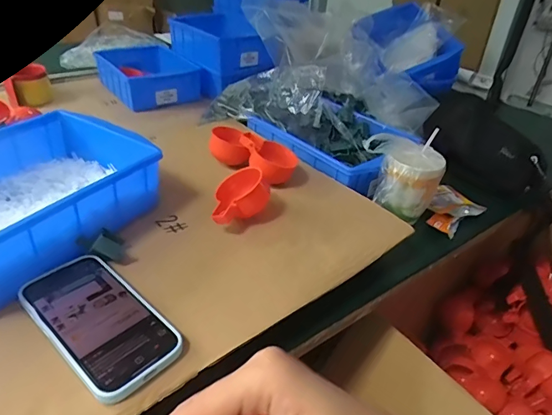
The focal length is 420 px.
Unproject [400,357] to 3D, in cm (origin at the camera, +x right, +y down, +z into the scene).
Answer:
(15.2, 18.2, 51.2)

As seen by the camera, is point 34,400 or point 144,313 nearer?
point 34,400

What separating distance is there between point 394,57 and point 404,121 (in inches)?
13.29

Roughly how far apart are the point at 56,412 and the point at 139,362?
62 mm

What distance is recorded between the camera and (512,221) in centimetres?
63.9

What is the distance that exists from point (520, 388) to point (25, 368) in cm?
68.9

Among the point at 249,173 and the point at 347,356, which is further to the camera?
the point at 347,356

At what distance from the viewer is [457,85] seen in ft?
3.495

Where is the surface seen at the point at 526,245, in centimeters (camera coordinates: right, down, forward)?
(41.1, 6.2, 69.2)

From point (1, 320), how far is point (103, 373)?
0.367ft

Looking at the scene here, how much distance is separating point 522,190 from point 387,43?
0.542 metres

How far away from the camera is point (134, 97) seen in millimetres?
873

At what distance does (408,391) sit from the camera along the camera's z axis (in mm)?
507

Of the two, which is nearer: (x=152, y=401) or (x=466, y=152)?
(x=152, y=401)

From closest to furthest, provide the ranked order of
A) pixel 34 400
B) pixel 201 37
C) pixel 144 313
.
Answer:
pixel 34 400 → pixel 144 313 → pixel 201 37

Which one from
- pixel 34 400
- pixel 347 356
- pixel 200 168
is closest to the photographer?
pixel 34 400

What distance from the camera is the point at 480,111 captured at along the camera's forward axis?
733mm

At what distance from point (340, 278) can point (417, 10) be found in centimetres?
74.1

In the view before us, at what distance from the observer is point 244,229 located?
483 millimetres

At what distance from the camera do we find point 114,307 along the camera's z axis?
1.201 ft

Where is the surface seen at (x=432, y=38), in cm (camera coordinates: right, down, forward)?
(34.0, -36.6, 91.3)

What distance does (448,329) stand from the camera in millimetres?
722

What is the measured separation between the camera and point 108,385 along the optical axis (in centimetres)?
30.7
